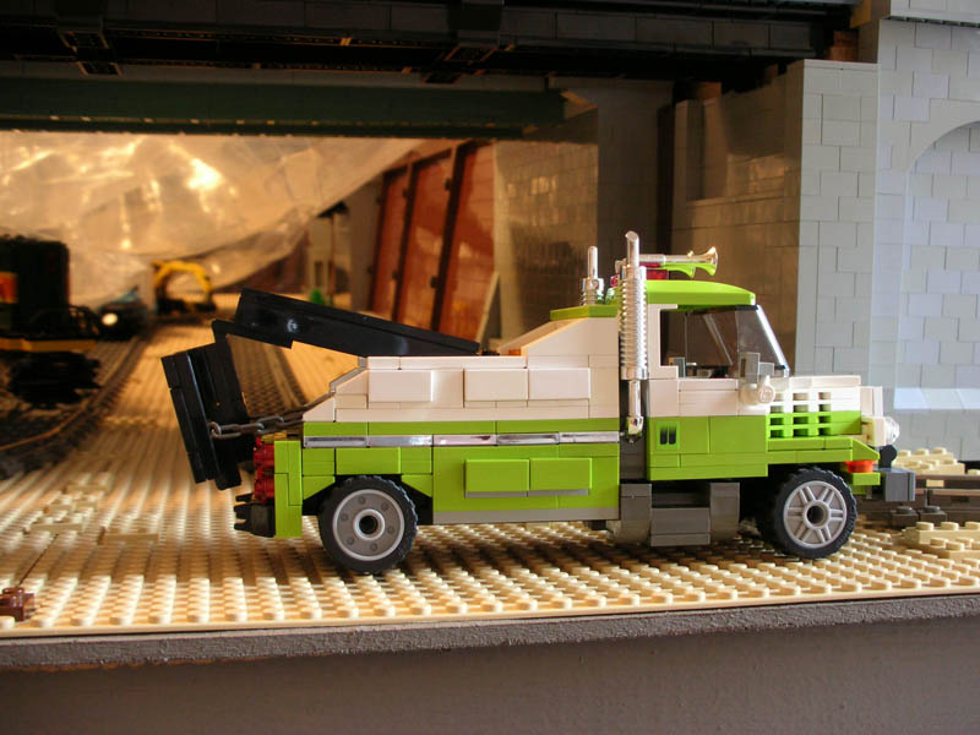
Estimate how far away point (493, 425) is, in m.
0.32
